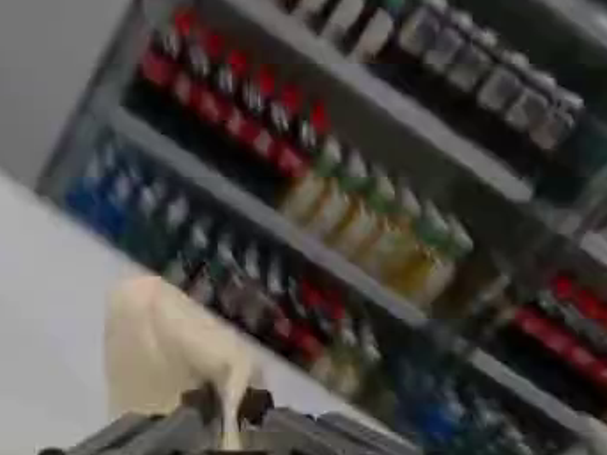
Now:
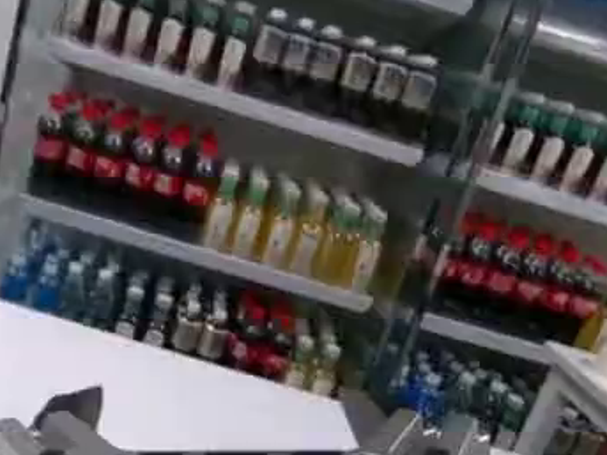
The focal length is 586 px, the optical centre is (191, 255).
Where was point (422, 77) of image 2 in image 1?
[562, 116]
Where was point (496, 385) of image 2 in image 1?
[511, 430]
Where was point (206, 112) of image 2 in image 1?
[325, 79]
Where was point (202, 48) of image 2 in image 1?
[348, 13]
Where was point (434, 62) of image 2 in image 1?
[580, 105]
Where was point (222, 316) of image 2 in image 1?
[276, 288]
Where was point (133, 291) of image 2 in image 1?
[197, 237]
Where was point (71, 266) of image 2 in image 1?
[143, 193]
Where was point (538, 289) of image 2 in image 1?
[591, 359]
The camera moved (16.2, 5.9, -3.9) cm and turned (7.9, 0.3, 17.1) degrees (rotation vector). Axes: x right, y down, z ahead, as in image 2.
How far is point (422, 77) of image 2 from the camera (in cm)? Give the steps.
Same point in image 1: (562, 116)
Lens distortion: small
Corrected for the turn = (562, 116) rotated by (-7.9, -0.3, -17.1) degrees = (502, 101)
Shift in x = 502 − 422 = 80 px
Pixels from centre = 502 − 191 = 311 px
Depth = (focal length × move right − pixels from centre × move ahead) / shift = (586 × 16.2 − 311 × (-3.9)) / 80 = (9493.2 − (-1212.9)) / 80 = 10706.1 / 80 = 133.8 cm
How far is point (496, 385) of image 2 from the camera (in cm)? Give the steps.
Same point in image 1: (511, 430)
Lens distortion: small
Corrected for the turn = (511, 430) rotated by (-7.9, -0.3, -17.1) degrees = (571, 412)
Shift in x = 571 − 496 = 75 px
Pixels from centre = 571 − 191 = 380 px
Depth = (focal length × move right − pixels from centre × move ahead) / shift = (586 × 16.2 − 380 × (-3.9)) / 75 = (9493.2 − (-1482)) / 75 = 10975.2 / 75 = 146.3 cm
